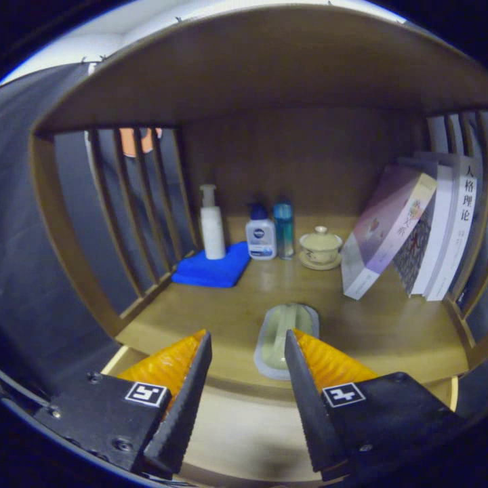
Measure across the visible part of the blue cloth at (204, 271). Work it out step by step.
True span ≈ 16.0 cm
Endpoints: (172, 278), (248, 262)
Span in pixels = √((248 - 172)² + (278 - 262)²) = 78 px
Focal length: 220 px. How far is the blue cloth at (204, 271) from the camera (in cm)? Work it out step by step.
Distance = focal length × true span / span in pixels = 220 × 16.0 / 78 = 45.1 cm
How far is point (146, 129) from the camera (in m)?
0.34
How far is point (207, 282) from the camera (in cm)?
40.0
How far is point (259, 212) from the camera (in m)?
0.43
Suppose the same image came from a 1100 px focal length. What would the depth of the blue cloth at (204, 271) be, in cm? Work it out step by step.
Distance = focal length × true span / span in pixels = 1100 × 16.0 / 78 = 225.6 cm
